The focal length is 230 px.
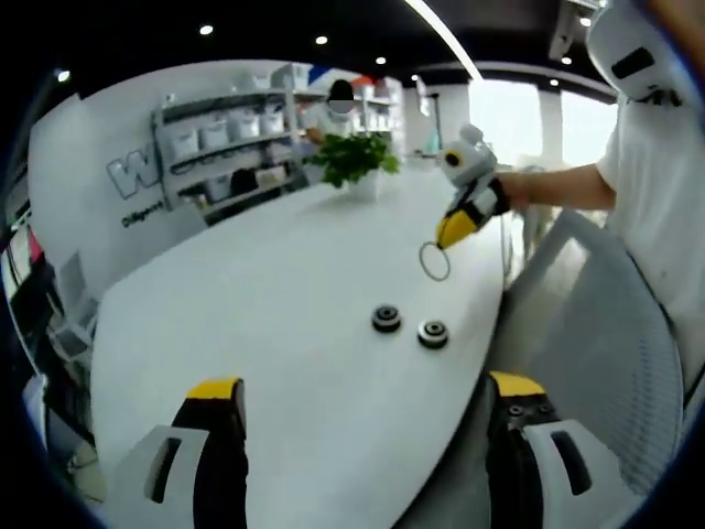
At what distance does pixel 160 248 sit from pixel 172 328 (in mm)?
900

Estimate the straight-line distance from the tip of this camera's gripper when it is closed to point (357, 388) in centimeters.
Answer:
15.4

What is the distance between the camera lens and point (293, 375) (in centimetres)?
27.0

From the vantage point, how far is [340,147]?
853 millimetres

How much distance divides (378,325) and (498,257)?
335 mm

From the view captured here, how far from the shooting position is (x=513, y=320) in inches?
11.80

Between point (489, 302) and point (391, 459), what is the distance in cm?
28.4

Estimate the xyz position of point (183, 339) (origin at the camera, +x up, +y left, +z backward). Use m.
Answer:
(-0.129, 0.326, -0.329)

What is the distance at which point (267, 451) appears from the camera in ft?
0.58

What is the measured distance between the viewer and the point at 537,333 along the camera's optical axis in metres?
0.23

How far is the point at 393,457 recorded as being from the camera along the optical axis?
0.17 meters

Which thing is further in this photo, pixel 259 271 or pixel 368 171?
pixel 368 171

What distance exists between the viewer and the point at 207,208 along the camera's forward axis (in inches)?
70.79

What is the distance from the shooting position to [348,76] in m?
3.08

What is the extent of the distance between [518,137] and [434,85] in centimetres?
222.8

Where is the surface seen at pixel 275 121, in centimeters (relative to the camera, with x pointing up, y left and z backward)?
(157.4, 88.7, -201.1)

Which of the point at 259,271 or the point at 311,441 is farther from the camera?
the point at 259,271

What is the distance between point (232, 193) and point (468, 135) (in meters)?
2.42

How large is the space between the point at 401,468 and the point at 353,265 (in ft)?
1.30

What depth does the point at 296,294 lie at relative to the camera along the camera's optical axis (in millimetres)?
423

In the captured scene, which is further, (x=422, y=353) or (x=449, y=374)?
(x=422, y=353)

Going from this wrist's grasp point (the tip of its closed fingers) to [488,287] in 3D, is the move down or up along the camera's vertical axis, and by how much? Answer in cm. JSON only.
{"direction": "up", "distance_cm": 2.8}

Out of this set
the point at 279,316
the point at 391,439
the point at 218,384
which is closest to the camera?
the point at 218,384

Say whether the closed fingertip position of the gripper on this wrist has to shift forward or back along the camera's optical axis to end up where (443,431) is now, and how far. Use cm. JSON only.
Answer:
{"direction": "forward", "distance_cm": 7.0}

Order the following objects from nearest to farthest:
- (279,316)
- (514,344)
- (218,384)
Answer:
(218,384), (514,344), (279,316)

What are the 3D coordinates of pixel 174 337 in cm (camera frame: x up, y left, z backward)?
(-13.1, 35.8, -33.5)

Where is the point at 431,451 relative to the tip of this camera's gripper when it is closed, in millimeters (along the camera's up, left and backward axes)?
(-117, -66, -54)
